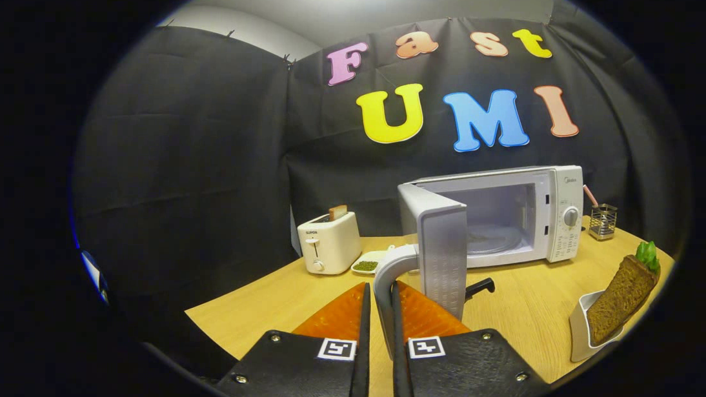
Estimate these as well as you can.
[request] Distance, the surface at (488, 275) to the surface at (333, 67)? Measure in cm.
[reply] ~125.3 cm
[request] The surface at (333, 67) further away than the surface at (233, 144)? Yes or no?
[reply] Yes
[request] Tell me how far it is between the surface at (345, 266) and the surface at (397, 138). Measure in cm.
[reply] About 62.6 cm apart.
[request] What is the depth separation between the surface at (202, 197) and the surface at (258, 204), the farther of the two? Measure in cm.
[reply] Approximately 23.4 cm.
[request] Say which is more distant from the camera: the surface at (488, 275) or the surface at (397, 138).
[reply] Looks like the surface at (397, 138).
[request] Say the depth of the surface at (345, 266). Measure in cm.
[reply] Around 55.6 cm.
